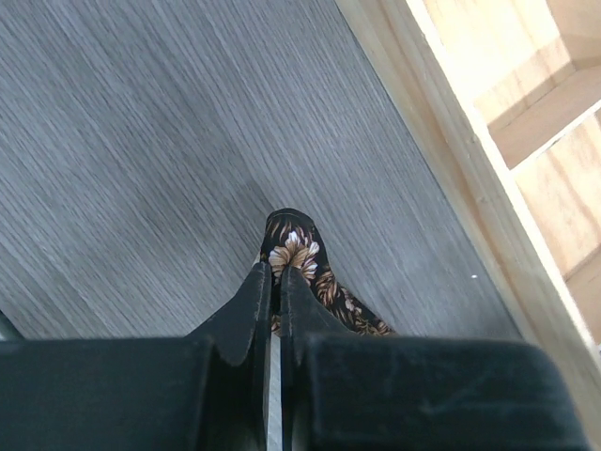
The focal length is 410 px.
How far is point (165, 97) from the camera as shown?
18.9cm

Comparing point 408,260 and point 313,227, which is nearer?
point 313,227

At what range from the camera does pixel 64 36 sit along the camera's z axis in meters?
0.174

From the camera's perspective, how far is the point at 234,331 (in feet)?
0.281

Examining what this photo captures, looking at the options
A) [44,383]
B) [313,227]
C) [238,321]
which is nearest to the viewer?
[44,383]

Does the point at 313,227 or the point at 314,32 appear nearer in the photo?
the point at 313,227

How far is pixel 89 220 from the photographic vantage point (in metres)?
0.186

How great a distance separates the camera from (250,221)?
20.7 cm

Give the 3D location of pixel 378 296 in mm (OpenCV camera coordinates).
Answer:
(44, 40, 233)

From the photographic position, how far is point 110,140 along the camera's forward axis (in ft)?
0.605

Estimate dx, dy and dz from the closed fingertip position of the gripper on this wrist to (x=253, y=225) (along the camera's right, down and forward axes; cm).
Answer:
(-1.5, -1.9, 5.9)

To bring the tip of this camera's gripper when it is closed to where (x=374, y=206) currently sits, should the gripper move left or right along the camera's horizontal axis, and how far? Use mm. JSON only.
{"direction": "right", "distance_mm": 50}

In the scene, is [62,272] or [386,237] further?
[386,237]

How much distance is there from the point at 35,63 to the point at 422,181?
201mm

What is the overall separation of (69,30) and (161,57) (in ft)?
0.133

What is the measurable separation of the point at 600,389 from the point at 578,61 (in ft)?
0.610

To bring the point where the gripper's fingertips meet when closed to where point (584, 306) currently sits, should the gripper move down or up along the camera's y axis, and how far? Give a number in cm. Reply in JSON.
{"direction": "down", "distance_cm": 2.8}

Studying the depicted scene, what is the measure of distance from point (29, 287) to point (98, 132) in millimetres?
79

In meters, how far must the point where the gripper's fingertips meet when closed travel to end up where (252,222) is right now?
0.064

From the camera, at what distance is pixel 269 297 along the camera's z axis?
0.113 meters

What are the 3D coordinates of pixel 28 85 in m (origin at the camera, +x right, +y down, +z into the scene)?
(-0.120, -0.062, 0.172)

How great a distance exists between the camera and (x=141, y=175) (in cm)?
19.0

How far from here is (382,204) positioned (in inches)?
8.95

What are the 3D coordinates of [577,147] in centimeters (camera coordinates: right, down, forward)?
(17.0, -4.8, 25.5)

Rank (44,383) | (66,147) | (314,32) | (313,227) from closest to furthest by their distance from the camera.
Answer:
1. (44,383)
2. (313,227)
3. (66,147)
4. (314,32)

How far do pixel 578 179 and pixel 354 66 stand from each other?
16.1cm

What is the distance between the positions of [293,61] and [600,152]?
0.202 meters
